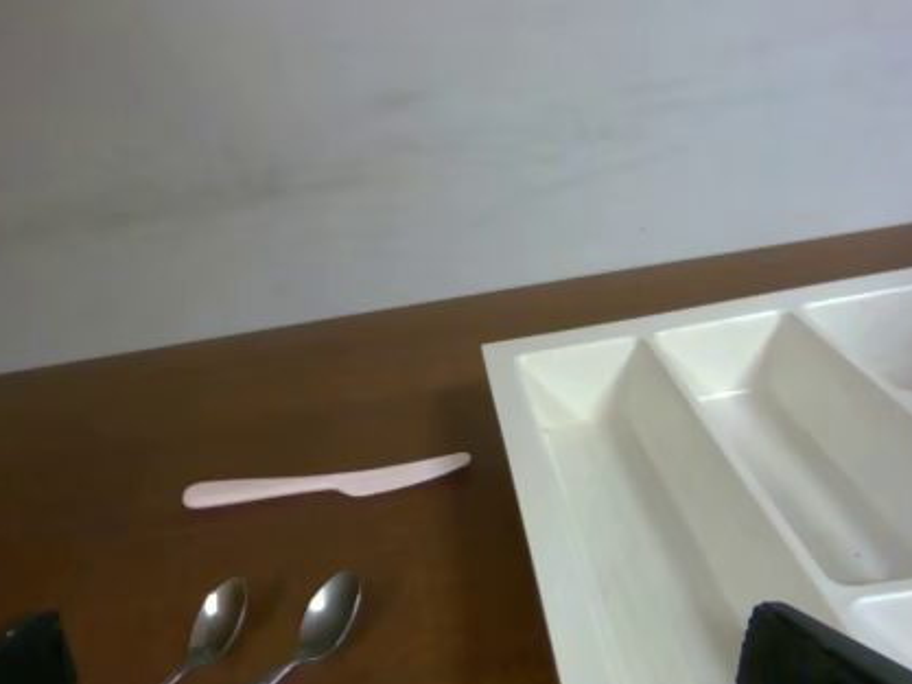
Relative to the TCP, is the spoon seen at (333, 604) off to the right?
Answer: no
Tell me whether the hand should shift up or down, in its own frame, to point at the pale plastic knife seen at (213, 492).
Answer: down
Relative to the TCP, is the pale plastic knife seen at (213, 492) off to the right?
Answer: no
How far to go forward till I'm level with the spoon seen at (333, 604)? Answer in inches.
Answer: about 6.7 in
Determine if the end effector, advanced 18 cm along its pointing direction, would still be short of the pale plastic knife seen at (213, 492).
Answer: yes
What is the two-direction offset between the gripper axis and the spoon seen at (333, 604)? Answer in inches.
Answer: 1.3 in to the left; 5.9 in down
